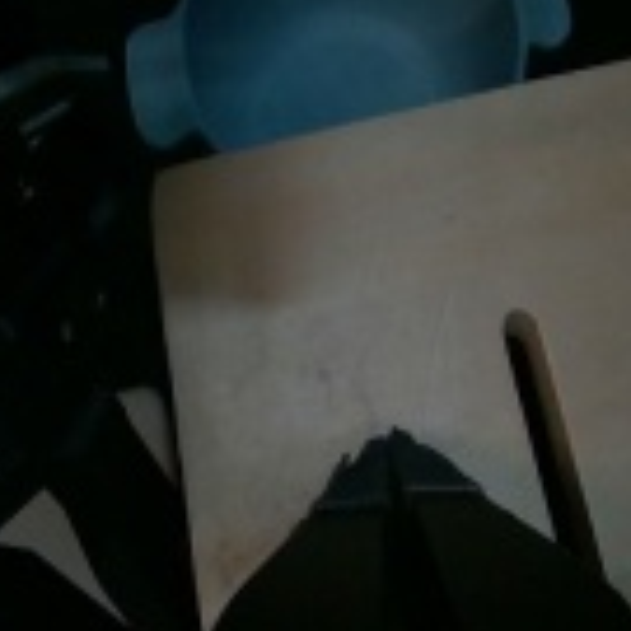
Need to know the nearer one: the spot at (502, 324) or the spot at (338, 581).
spot at (338, 581)
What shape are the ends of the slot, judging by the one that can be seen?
The visible end of the slot is rounded.
Please report the distance between the lens and the spot at (479, 408). [meters] Digits only.
0.147
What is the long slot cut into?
The pale wooden board
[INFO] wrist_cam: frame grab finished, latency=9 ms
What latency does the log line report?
The log line reports a latency of 9 ms.
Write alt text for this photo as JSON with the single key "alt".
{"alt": "Dim view of dark gripper jaws over a pale wooden board with a slot, with a blue container with handles beyond it"}
